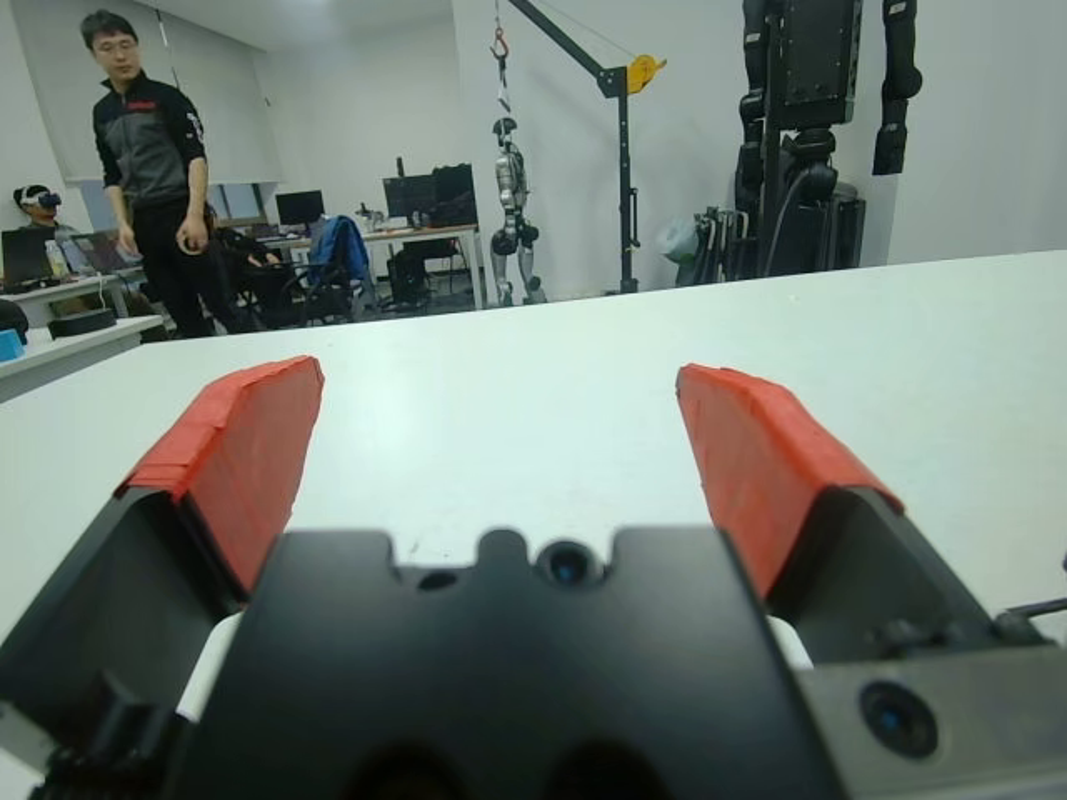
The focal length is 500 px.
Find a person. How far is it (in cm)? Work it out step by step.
Location: (150, 157)
Edge pixels: (103, 182), (207, 164)
Size in the image = √((207 - 103)² + (182 - 164)²) = 106 px
Physical size ≈ 39.7 cm
Distance from the camera = focal length · physical size / size in the image = 500 · 39.7 / 106 = 187.3 cm
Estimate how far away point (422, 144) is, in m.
4.231
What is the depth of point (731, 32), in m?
2.091
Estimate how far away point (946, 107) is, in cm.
173.9
